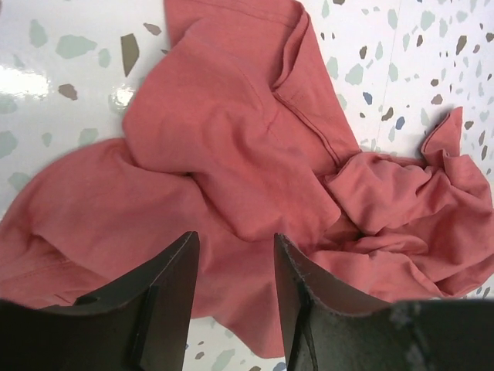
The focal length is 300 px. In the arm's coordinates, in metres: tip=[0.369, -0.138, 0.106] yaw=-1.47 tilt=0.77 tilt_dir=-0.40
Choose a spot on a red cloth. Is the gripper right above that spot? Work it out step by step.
Red cloth: at (239, 152)
Going straight down, the gripper lands at: (199, 208)
Gap right in the image ≈ 0.040 m
Gap up in the image ≈ 0.035 m
Image right, in the arm's axes = (cos(yaw), sin(yaw)) = (cos(-1.47), sin(-1.47)) = (0.101, -0.995)
Image up, in the arm's axes = (-sin(yaw), cos(yaw)) = (0.995, 0.101)
Move = gap right · image right + gap up · image up = 0.040 · (0.101, -0.995) + 0.035 · (0.995, 0.101) = (0.039, -0.036) m
Goal = tip + move = (0.369, -0.138) + (0.039, -0.036) = (0.408, -0.174) m
Length of the move = √(0.039² + (-0.036)²) = 0.053 m
Lined up (within 0.02 m)? 0.053 ≥ 0.02, so no
